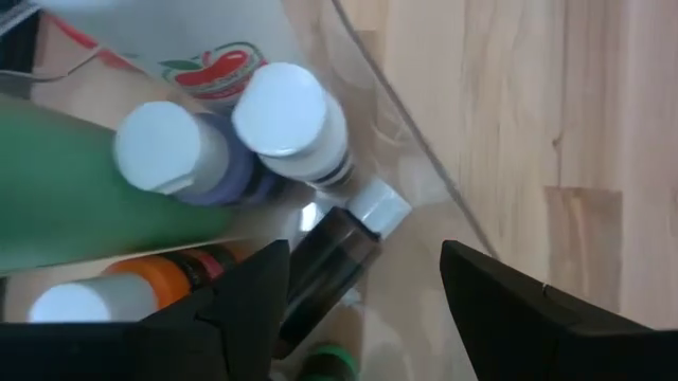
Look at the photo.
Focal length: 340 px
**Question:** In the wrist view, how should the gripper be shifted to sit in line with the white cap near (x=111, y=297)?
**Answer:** Left by 7.8 cm, down by 0.8 cm

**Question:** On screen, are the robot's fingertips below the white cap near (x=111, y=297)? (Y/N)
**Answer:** N

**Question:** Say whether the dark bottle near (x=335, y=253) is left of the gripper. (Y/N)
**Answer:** Y

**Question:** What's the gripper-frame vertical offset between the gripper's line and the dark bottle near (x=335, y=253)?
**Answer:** Down by 2.3 cm

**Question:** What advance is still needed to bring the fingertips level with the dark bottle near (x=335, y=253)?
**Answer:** 4.0 cm

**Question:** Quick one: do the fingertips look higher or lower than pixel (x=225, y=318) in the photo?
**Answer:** Higher

